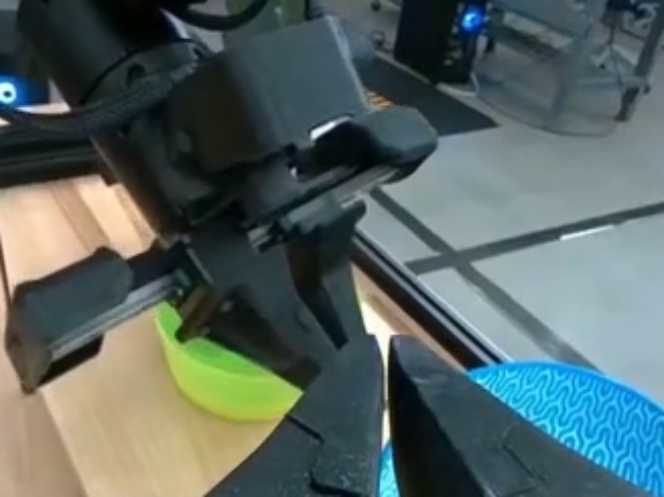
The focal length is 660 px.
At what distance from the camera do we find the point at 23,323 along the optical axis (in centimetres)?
18.0

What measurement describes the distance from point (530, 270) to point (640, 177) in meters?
1.140

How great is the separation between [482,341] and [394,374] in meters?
0.427

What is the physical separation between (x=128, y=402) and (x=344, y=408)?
32.1 cm

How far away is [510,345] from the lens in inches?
74.41

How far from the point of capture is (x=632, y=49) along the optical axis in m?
3.975

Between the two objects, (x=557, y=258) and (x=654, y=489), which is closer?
(x=654, y=489)

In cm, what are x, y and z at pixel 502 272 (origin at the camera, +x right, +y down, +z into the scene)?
(57.1, 8.2, 221.4)

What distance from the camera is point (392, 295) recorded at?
1.819 ft

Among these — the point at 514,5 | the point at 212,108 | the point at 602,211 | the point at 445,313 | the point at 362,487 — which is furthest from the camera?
the point at 514,5

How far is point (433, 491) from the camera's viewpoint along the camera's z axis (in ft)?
0.261

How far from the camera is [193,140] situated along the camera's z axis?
0.217 metres

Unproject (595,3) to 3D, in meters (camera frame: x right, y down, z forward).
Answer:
(1.250, -1.162, 3.131)

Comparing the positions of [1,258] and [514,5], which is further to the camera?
[514,5]

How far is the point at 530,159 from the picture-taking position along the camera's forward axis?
3.049 m

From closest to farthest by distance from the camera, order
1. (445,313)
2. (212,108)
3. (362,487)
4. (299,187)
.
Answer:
(362,487) < (212,108) < (299,187) < (445,313)

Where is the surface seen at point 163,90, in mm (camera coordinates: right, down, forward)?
(-57, -54, 225)

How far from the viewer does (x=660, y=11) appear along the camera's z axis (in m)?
3.310

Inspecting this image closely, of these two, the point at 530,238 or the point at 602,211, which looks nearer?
the point at 530,238

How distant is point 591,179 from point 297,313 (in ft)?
9.700

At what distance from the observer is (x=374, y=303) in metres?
0.545

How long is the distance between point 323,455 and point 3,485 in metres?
0.365

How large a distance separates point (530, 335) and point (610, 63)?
236.3cm
